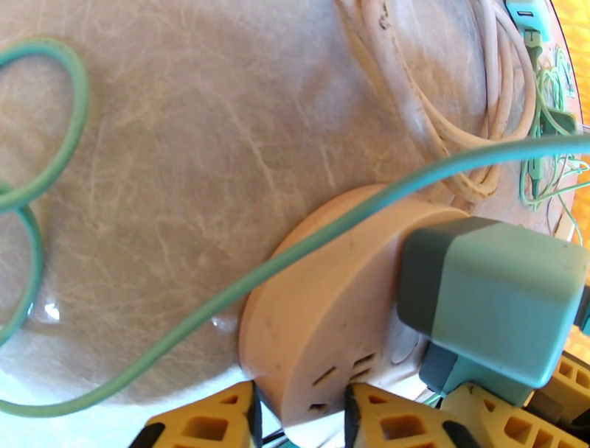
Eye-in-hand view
tool tip to the socket at (322,329): 3.2 centimeters
